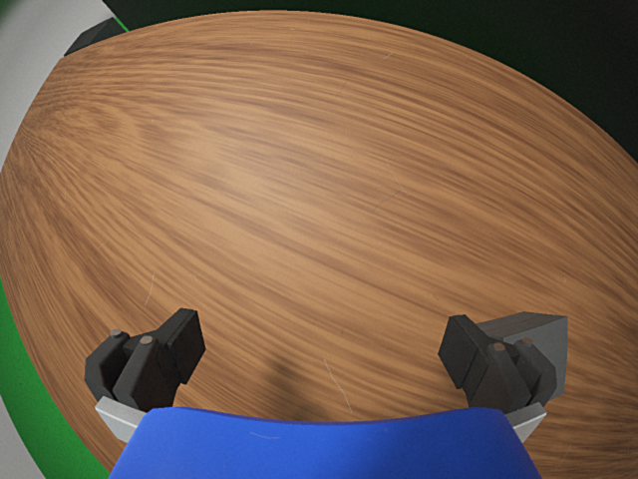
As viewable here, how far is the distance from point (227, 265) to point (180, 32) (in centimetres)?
32.8

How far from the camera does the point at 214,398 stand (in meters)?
0.148

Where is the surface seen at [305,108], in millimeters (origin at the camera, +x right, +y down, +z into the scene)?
(-10, -97, 176)

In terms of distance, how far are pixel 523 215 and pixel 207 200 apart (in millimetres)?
223

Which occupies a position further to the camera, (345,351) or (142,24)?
(142,24)

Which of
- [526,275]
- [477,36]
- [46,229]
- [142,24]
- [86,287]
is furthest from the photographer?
[142,24]

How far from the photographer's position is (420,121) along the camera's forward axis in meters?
0.161

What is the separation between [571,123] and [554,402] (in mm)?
237

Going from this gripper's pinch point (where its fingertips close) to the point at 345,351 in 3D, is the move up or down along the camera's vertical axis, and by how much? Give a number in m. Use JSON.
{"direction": "down", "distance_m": 0.025}

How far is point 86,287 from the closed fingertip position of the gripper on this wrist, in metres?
0.251

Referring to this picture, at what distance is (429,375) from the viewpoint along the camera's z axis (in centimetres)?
13.2

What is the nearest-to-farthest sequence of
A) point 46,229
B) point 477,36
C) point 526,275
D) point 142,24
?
point 526,275
point 46,229
point 477,36
point 142,24

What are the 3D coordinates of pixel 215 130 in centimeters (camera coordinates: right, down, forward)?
(-8.3, -8.8, 18.6)

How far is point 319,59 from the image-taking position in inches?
7.26

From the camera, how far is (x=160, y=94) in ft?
0.692

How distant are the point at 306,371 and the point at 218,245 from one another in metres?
0.099

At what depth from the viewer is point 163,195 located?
18.3 cm

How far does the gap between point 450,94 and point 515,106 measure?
62mm

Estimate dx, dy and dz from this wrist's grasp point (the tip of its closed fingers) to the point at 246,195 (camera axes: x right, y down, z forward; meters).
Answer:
(-0.051, -0.071, 0.070)

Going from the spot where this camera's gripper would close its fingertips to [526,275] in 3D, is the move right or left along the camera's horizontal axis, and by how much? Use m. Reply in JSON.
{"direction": "right", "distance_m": 0.134}

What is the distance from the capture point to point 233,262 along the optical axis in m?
0.163

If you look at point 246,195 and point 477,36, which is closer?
point 246,195

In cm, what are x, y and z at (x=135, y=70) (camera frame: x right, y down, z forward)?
(-24.9, -22.9, 23.7)

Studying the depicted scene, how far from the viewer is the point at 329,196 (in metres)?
0.161

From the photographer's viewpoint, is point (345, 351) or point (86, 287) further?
point (86, 287)

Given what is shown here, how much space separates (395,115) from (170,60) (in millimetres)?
268

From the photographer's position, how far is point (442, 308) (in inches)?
5.44
